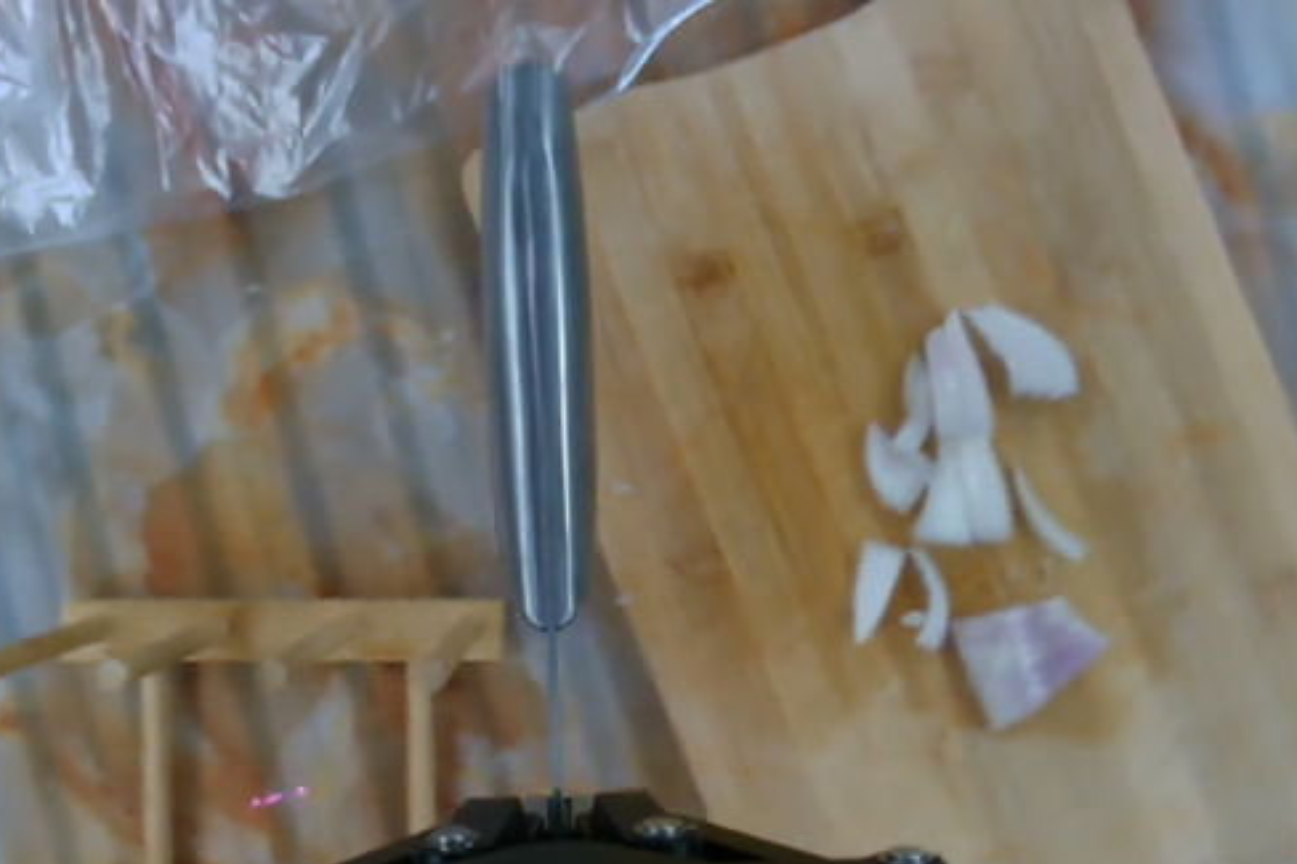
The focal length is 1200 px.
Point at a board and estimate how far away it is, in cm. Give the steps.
Location: (920, 163)
Opposite edges: (630, 613), (1266, 358)
Apparent size = sqrt((1266 - 630)^2 + (613 - 358)^2) = 685 px
True size: about 23.5 cm
Depth = focal length * true size / apparent size = 1200 * 23.5 / 685 = 41.2 cm
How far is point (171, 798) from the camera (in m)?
0.444
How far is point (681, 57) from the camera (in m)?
0.434
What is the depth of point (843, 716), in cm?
41.8
